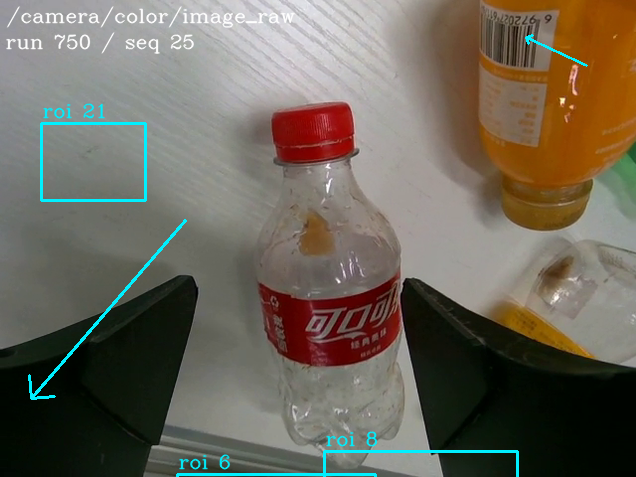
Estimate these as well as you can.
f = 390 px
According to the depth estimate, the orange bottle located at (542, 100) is 142 mm from the camera.
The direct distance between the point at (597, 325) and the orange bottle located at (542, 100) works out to 156 mm.
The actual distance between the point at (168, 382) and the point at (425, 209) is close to 150 mm.
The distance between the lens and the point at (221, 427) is 218 mm.
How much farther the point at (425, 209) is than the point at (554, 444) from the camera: 146 mm.
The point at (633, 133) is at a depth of 149 mm.
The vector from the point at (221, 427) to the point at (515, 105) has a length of 215 mm.
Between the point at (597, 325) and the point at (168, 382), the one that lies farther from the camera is the point at (597, 325).
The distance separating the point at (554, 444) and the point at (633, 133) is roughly 144 mm.
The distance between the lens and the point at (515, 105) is 151 mm.
